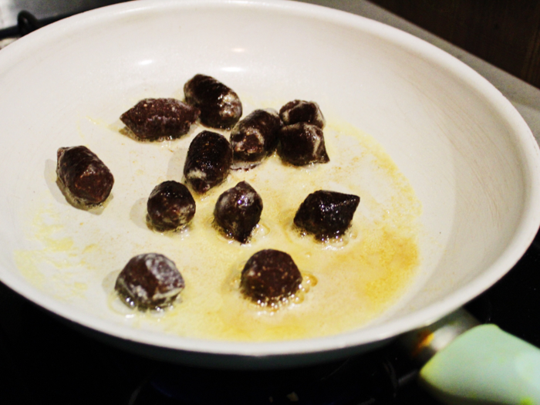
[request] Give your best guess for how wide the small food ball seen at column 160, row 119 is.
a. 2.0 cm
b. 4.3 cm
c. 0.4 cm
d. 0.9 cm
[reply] a
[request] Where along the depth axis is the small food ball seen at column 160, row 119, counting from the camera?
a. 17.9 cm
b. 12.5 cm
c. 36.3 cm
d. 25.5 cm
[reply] c
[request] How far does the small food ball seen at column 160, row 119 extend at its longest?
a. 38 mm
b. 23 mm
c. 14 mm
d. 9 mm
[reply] a
